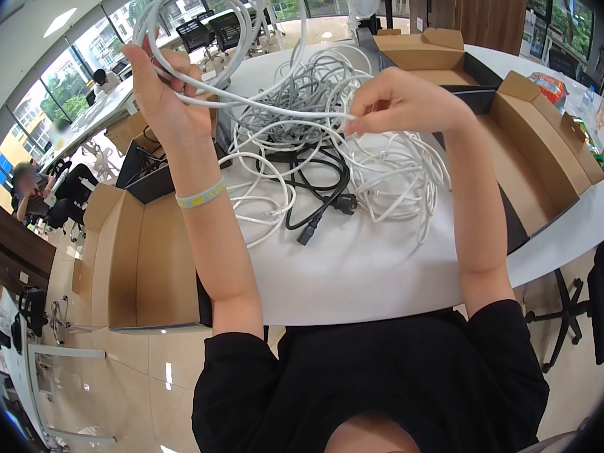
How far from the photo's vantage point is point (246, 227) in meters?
0.40

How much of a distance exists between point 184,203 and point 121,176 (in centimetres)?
45.1

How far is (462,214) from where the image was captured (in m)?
0.23

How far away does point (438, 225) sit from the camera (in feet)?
1.10

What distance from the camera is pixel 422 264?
0.31 m

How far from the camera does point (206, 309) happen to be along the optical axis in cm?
28.5

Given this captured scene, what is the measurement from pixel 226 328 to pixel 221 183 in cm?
18.2

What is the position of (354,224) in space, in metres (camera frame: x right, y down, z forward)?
(0.084, -0.002, 0.372)

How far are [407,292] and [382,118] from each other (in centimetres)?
23.4

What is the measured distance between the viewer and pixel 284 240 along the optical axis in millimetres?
383

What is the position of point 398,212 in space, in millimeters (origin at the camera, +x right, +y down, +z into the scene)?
(162, -22, 366)

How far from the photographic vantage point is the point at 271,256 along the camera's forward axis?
375mm

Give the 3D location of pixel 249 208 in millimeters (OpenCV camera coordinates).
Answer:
(-97, -34, 423)

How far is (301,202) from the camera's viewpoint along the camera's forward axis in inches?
16.06

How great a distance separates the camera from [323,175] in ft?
1.38
